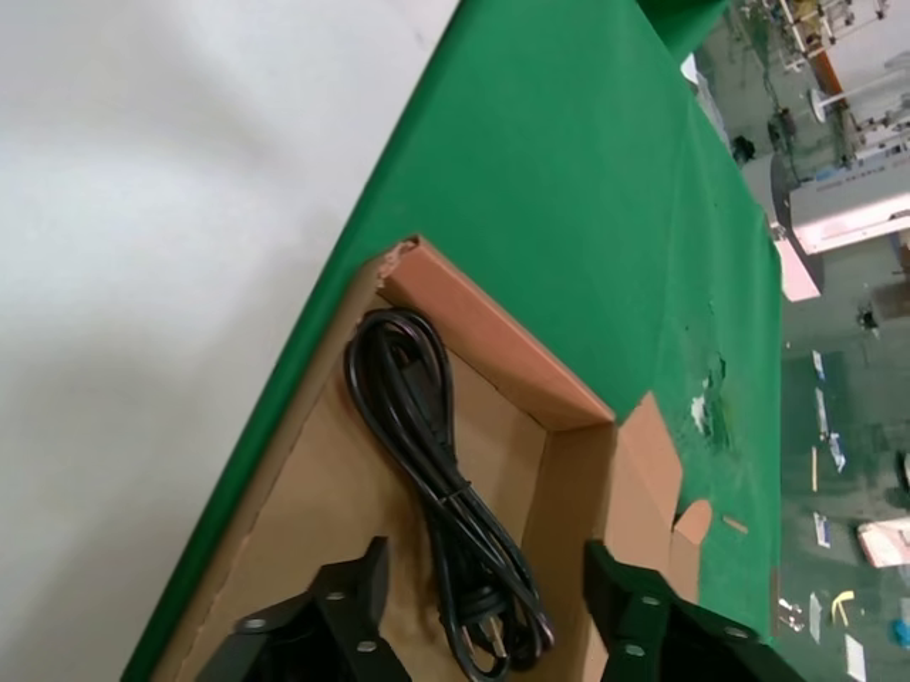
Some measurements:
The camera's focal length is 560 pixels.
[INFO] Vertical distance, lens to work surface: 232 mm
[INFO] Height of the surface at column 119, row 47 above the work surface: 0 mm
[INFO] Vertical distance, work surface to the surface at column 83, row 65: 0 mm
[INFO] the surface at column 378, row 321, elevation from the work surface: 19 mm
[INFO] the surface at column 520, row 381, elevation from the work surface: 17 mm
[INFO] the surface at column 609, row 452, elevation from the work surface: 45 mm
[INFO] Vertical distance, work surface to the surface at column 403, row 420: 24 mm
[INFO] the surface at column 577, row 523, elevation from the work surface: 31 mm
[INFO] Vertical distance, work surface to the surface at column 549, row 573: 19 mm
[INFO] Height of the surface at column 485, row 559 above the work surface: 34 mm
